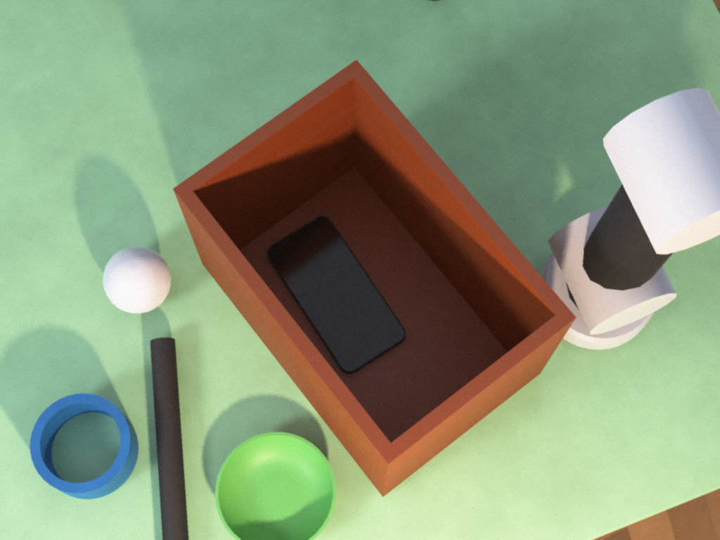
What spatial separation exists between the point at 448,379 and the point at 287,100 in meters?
0.35

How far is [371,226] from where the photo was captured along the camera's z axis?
51.99 inches

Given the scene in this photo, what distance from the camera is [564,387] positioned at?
1275 mm

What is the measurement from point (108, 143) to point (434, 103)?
0.35 m

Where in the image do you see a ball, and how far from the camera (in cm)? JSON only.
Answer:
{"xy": [136, 279], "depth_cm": 123.9}

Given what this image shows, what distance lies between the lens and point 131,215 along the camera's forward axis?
1327 millimetres

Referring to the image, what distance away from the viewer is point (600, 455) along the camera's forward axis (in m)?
1.25

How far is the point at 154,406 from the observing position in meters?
1.25

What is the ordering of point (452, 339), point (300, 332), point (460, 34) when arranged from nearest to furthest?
point (300, 332) < point (452, 339) < point (460, 34)

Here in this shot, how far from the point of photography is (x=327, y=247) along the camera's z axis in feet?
4.28

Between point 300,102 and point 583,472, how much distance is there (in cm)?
45.6

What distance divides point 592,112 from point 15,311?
63.6cm

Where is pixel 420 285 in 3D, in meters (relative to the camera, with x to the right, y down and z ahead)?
(0.061, 0.015, 1.303)

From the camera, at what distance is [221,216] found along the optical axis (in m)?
1.20

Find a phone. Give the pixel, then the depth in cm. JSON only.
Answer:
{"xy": [336, 294], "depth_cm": 129.1}

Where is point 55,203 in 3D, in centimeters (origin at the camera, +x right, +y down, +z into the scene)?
(-31.6, -6.9, 133.0)

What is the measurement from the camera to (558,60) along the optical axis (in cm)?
138.0

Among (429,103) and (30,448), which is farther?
(429,103)
